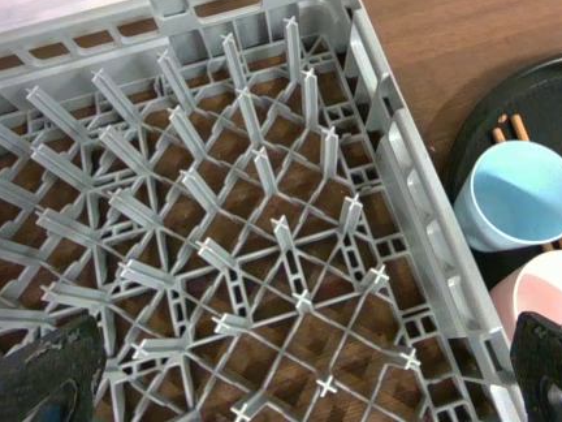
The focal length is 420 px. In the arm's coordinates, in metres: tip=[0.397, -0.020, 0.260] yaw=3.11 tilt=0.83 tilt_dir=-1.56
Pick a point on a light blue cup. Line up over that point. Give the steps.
Light blue cup: at (522, 194)
Where the gripper would land: (323, 349)
Gap right in the picture ≈ 0.161 m
Gap up in the picture ≈ 0.117 m
Picture right, in the arm's axes = (cos(yaw), sin(yaw)) = (cos(3.11), sin(3.11)) = (-1.000, 0.032)
Picture up, in the arm's axes = (-sin(yaw), cos(yaw)) = (-0.032, -1.000)
Move = gap right × picture right + gap up × picture up = 0.161 × (-1.000, 0.032) + 0.117 × (-0.032, -1.000) = (-0.165, -0.112) m
Target = tip + move = (0.397, -0.020) + (-0.165, -0.112) = (0.232, -0.132) m
Distance to move = √((-0.165)² + (-0.112)²) = 0.199 m
Lined up already (within 0.02 m)? 0.199 ≥ 0.02, so no
